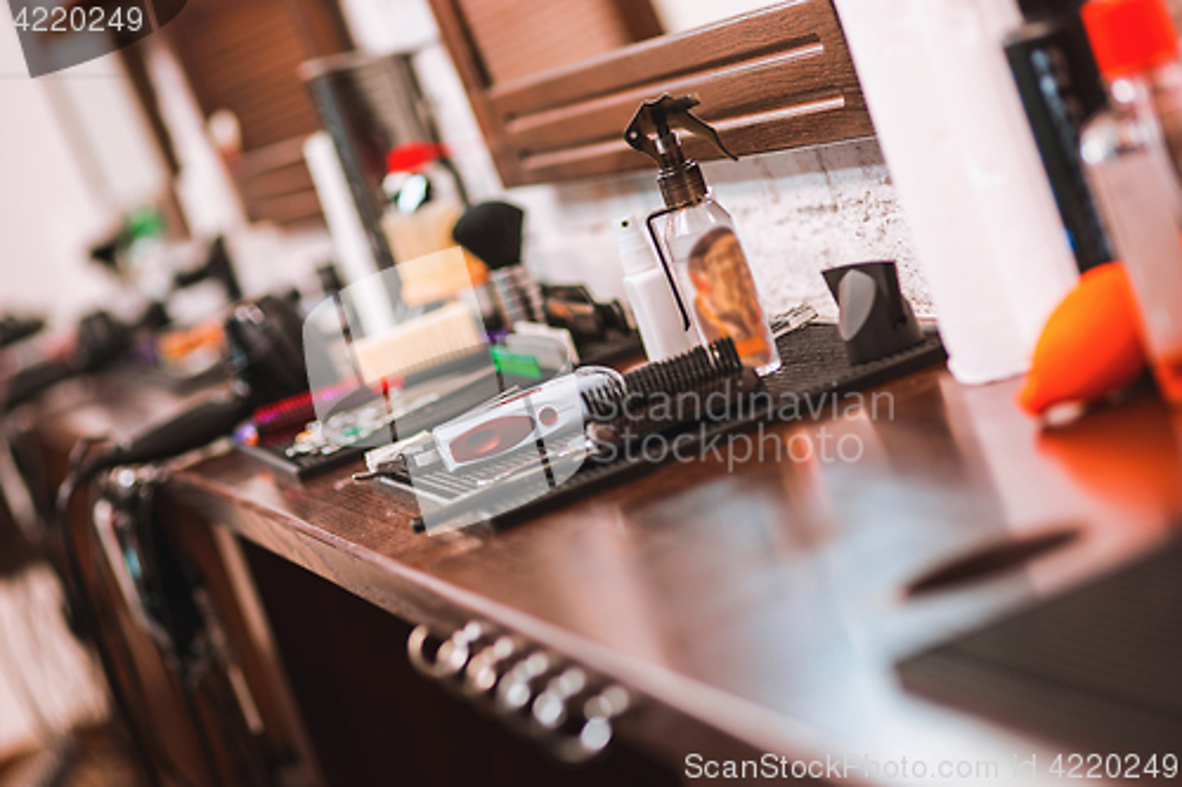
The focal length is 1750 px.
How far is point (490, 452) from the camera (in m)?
1.19
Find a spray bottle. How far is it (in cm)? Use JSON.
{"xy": [700, 239], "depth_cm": 120.2}
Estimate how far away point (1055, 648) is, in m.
0.75
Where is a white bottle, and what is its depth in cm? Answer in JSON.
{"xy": [648, 291], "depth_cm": 128.3}
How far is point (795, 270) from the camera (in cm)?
145.9
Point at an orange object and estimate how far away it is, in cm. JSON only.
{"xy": [1086, 343], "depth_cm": 95.0}
